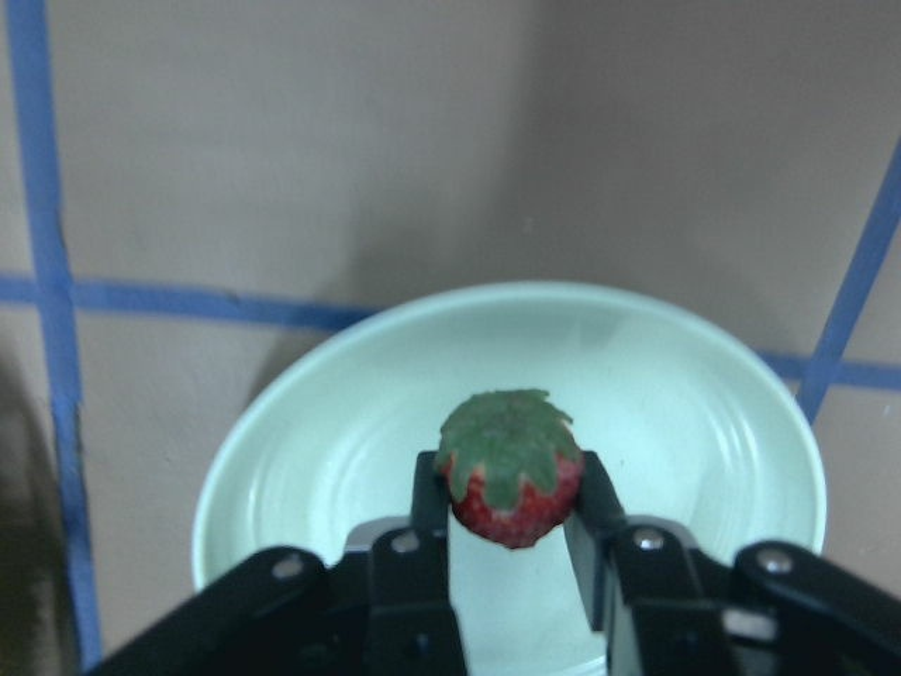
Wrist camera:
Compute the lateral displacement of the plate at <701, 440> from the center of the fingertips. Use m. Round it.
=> Close to 0.07 meters right.
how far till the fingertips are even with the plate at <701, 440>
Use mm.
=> 56 millimeters forward.
